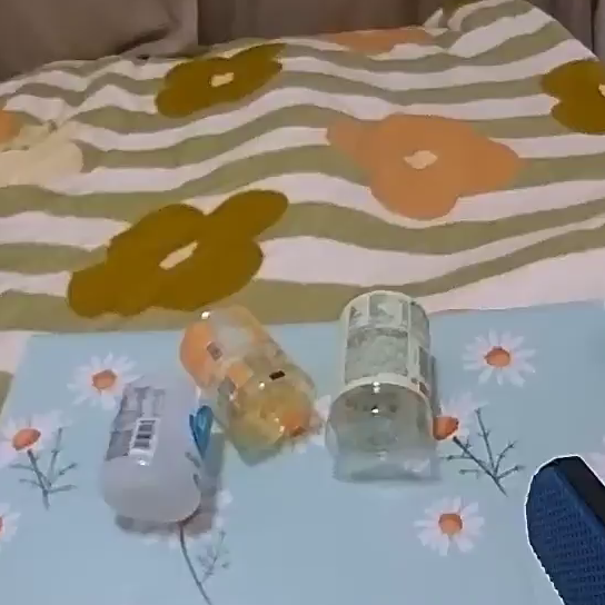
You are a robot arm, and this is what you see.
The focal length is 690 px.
If you read the photo like a line of Hebrew text, does the white cup located at (152,458) come after or before the middle?

after

If someone pokes the right side of the white cup located at (152,458) from the camera's perspective, does it slide closer or farther with respect to the yellow cup located at (254,382)?

farther

